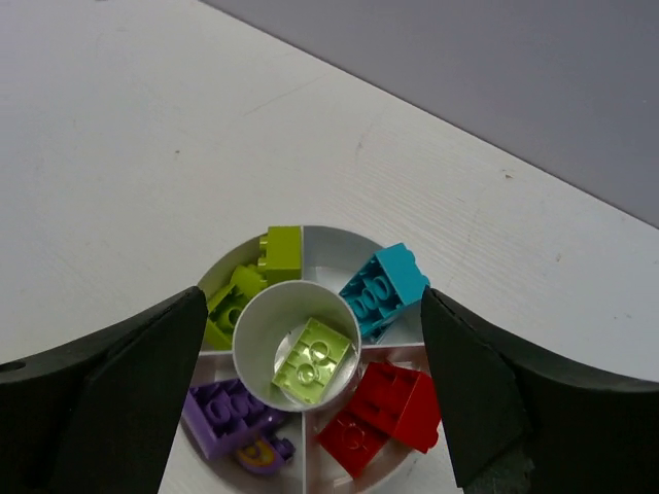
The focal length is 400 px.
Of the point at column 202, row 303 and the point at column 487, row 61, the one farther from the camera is the point at column 487, row 61.
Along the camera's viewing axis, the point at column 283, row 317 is 0.238 m out.
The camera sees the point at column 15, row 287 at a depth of 0.344 m.
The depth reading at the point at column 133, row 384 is 0.096 m.
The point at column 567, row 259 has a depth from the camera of 0.317 m.
